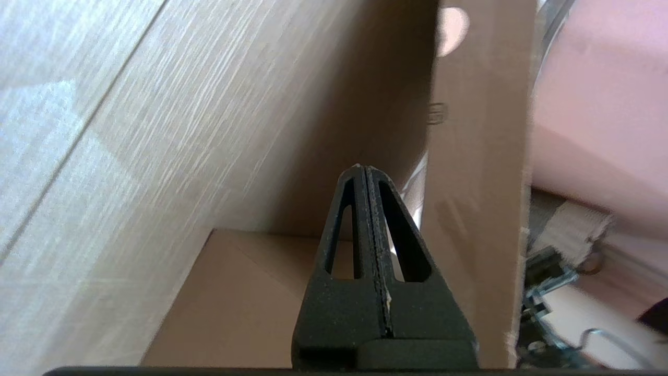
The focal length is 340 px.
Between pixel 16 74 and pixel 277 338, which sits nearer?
pixel 16 74

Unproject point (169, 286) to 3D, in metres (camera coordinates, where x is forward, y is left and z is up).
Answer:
(0.199, 0.095, -0.055)

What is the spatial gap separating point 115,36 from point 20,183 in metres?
0.059

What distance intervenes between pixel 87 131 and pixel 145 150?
0.99 inches

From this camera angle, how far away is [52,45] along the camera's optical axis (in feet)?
0.345

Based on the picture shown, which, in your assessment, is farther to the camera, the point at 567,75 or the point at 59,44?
the point at 567,75

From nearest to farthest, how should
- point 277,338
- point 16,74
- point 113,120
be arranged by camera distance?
point 16,74, point 113,120, point 277,338

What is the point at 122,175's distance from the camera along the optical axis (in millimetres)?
145

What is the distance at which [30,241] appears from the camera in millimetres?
126

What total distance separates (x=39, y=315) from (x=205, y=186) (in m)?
0.089

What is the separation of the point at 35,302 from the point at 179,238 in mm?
65

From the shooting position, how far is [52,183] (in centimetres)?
12.3

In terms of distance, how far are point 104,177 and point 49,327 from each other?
7.4 cm

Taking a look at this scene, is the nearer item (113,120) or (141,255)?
(113,120)

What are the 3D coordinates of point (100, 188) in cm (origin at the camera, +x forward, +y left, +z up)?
(13.9, 9.5, 0.2)

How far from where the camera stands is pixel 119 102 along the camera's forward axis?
0.129 m

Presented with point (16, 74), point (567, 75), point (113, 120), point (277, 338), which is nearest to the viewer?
point (16, 74)

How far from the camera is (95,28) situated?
0.112m

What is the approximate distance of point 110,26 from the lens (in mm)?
115

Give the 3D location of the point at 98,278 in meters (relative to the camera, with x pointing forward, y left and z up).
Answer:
(0.159, 0.108, -0.040)

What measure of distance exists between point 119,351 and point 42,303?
2.67 inches

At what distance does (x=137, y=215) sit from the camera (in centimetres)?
16.0

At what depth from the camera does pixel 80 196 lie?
0.440ft
